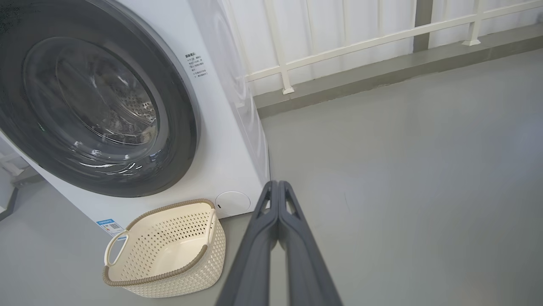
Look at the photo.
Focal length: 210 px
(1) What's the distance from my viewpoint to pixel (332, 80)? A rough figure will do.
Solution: ~48 inches
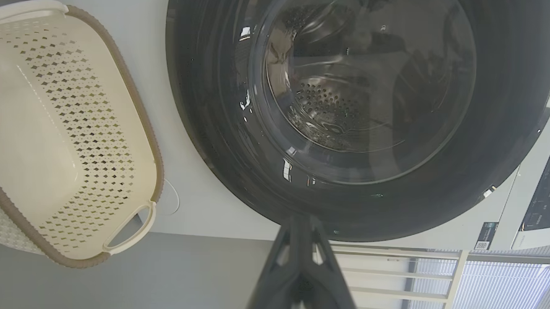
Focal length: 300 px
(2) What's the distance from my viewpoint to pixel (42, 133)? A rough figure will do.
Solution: ~18 inches
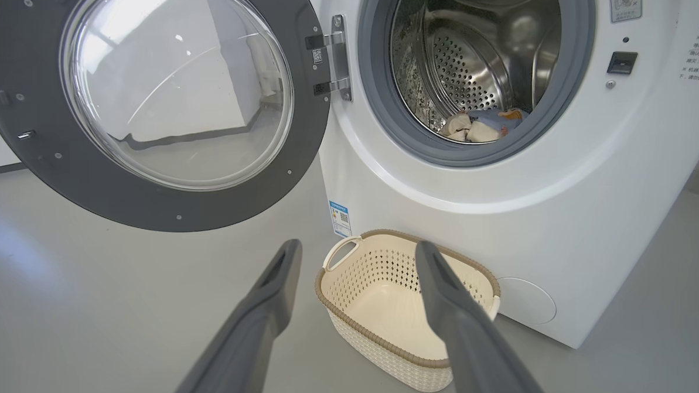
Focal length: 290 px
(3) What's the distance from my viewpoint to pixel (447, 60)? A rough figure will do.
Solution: ~25 inches
